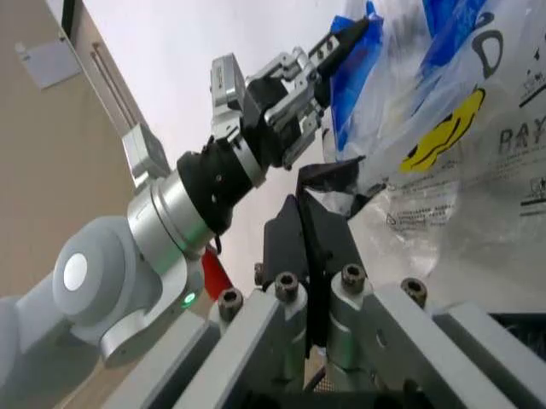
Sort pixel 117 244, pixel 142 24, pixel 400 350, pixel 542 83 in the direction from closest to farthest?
pixel 400 350, pixel 117 244, pixel 542 83, pixel 142 24

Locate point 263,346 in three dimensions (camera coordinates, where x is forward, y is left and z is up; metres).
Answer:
(0.069, 0.002, -0.026)

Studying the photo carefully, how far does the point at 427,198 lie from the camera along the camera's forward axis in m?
0.399

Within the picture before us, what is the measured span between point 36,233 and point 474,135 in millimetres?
2044

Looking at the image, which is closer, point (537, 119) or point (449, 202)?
point (537, 119)

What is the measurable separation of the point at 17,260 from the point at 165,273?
5.945ft

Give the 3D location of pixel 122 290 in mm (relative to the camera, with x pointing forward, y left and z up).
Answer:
(248, 132, -57)

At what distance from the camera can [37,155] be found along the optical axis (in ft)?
5.461

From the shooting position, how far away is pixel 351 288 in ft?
0.291

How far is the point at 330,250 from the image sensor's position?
10.5 cm

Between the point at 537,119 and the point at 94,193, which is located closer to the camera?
the point at 537,119

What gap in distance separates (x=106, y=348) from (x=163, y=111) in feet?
2.170

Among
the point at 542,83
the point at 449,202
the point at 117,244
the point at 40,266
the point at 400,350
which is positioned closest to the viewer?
the point at 400,350

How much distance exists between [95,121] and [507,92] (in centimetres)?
219.8

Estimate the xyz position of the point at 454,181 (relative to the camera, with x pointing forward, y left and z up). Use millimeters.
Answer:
(373, -252, 25)

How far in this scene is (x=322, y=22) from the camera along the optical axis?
45.4 centimetres

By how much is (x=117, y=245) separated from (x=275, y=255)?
0.662 ft

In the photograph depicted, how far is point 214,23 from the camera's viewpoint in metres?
0.579

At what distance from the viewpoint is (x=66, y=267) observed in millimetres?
242

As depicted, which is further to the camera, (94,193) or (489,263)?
(94,193)

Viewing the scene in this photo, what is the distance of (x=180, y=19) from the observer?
24.69 inches

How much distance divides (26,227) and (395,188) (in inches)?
76.93

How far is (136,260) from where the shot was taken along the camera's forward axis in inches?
9.88
